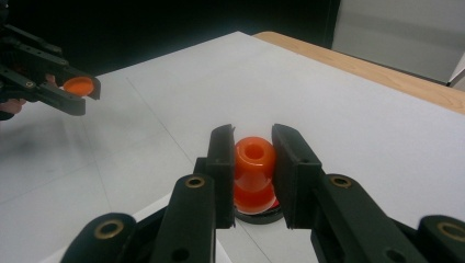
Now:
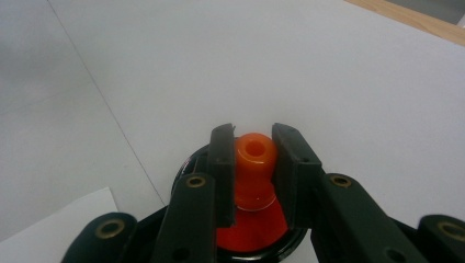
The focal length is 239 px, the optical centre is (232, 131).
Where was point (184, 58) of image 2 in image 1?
[219, 112]
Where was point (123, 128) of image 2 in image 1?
[187, 156]
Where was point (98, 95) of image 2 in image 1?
[170, 138]
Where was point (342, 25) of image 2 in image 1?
[324, 83]
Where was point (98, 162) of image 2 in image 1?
[176, 174]
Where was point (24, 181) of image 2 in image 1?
[139, 185]
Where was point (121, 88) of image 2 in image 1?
[182, 133]
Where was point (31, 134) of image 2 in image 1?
[136, 161]
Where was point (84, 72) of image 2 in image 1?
[159, 125]
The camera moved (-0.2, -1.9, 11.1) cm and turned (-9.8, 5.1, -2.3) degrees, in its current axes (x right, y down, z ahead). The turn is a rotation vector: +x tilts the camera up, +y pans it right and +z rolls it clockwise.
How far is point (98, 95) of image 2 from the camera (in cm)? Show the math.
In image 1: (170, 138)
Lens distortion: small
Corrected for the turn = (170, 138) rotated by (9.8, -5.1, 2.3) degrees = (146, 93)
Disparity in x = 146 - 98 = 48 px
Pixels from centre = 146 - 232 = -86 px
Depth = (focal length · move right - pixels from centre · move ahead) / disparity = (239 · (-0.2) - (-86) · 11.1) / 48 = (-47.8 - (-954.6)) / 48 = 906.8 / 48 = 18.9 cm
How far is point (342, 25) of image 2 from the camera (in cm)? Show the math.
In image 1: (324, 83)
Lens distortion: small
Corrected for the turn = (324, 83) rotated by (9.8, -5.1, 2.3) degrees = (307, 44)
Disparity in x = 307 - 342 = -35 px
Pixels from centre = 307 - 232 = 75 px
Depth = (focal length · move right - pixels from centre · move ahead) / disparity = (239 · (-0.2) - 75 · 11.1) / (-35) = (-47.8 - 832.5) / (-35) = -880.3 / (-35) = 25.2 cm
